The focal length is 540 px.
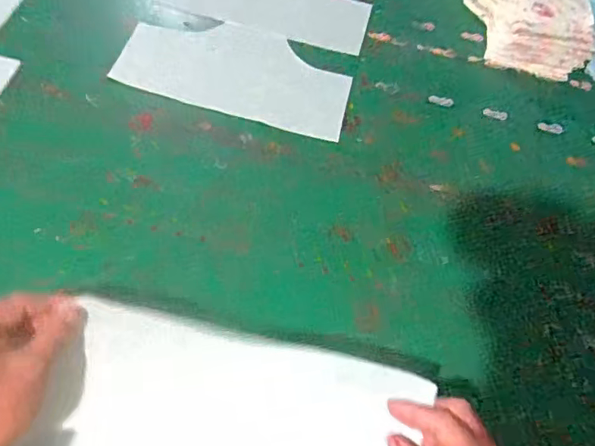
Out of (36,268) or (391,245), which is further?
(391,245)

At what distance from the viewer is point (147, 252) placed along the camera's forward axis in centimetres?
60.9

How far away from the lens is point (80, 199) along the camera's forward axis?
62.5 cm

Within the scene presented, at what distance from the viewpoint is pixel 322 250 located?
0.64 m

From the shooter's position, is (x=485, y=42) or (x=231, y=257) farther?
(x=485, y=42)

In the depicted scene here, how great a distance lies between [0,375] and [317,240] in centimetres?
36.6

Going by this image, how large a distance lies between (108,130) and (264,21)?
30.3 cm

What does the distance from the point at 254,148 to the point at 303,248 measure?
15.2cm

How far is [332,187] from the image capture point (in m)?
0.68

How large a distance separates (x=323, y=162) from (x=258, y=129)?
0.314 feet

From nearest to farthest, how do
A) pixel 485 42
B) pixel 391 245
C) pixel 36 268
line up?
1. pixel 36 268
2. pixel 391 245
3. pixel 485 42

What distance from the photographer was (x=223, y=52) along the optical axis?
2.566ft

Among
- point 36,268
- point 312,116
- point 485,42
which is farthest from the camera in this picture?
point 485,42

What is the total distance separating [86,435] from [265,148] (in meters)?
0.39

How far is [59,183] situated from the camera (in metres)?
0.63

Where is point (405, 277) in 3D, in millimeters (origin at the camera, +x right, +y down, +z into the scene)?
(121, 61, 629)

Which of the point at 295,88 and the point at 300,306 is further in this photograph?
the point at 295,88

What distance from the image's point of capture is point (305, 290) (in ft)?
1.98

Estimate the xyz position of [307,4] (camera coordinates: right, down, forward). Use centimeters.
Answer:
(1.4, -34.5, 83.3)

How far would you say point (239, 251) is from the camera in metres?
0.62

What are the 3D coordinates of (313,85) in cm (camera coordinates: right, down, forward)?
(2.1, -19.7, 76.3)

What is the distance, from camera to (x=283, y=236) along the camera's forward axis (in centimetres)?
64.4

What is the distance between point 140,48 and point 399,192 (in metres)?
0.42
